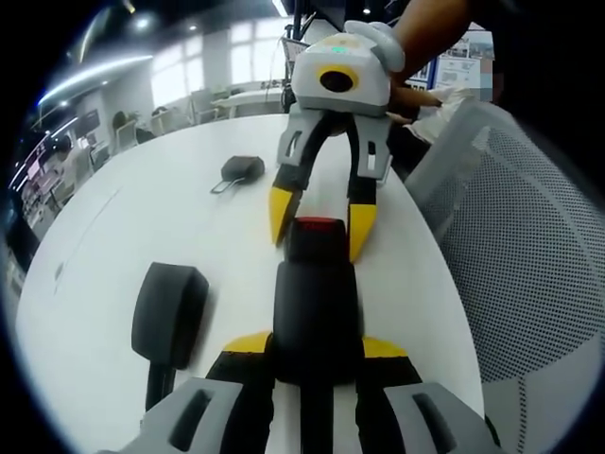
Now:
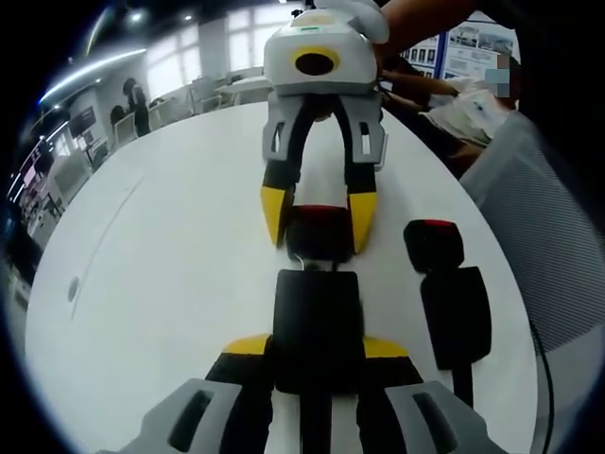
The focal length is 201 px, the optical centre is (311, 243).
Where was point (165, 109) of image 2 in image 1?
[167, 118]
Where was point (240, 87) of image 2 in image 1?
[236, 101]
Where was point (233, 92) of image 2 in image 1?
[229, 105]
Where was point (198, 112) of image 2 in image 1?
[197, 123]
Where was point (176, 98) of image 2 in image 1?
[177, 108]
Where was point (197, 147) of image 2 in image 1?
[165, 159]
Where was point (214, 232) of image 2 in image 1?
[146, 228]
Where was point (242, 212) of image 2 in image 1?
[169, 214]
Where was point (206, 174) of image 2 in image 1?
[160, 183]
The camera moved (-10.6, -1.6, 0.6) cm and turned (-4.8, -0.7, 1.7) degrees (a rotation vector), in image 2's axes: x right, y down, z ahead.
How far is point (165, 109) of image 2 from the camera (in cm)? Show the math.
In image 1: (167, 118)
Lens distortion: too large to triangulate
Depth by eye ≈ 237.6 cm
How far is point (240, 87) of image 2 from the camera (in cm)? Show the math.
In image 1: (236, 101)
Lens distortion: too large to triangulate
Depth by eye ≈ 156.1 cm
